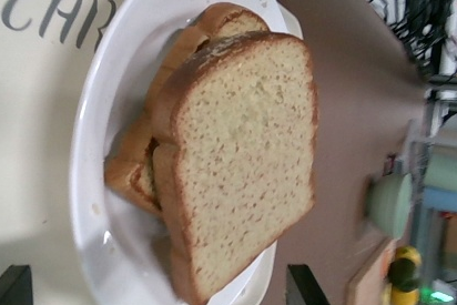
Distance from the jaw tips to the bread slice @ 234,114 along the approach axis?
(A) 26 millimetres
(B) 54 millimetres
(B) 54 millimetres
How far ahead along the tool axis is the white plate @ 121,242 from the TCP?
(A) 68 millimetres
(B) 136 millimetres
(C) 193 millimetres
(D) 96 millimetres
(A) 68 millimetres
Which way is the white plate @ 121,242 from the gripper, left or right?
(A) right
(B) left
(B) left
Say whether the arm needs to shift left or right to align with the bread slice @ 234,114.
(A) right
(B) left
(A) right
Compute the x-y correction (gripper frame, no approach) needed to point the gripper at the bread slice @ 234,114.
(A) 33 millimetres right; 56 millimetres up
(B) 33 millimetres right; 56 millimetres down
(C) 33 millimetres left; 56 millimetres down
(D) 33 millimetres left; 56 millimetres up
(A) 33 millimetres right; 56 millimetres up
